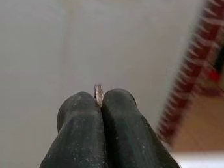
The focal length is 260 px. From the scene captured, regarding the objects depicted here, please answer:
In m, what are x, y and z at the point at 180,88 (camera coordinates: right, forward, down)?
(0.178, 0.720, 0.012)

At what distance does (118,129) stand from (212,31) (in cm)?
62.7

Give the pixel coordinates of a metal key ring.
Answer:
(98, 90)

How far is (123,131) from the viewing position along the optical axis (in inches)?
2.78

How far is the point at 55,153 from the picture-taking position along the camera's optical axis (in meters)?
0.06

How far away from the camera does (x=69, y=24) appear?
586 millimetres

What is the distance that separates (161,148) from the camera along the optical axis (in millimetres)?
70

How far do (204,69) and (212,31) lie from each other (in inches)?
3.81

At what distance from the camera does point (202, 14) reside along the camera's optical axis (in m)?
0.64

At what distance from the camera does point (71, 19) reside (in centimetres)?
58.2

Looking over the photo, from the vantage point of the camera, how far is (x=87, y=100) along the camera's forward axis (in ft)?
0.29

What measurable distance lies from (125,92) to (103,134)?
0.098 ft

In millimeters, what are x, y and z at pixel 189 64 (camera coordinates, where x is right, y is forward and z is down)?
(190, 690, -49)

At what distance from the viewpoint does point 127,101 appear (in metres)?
0.09
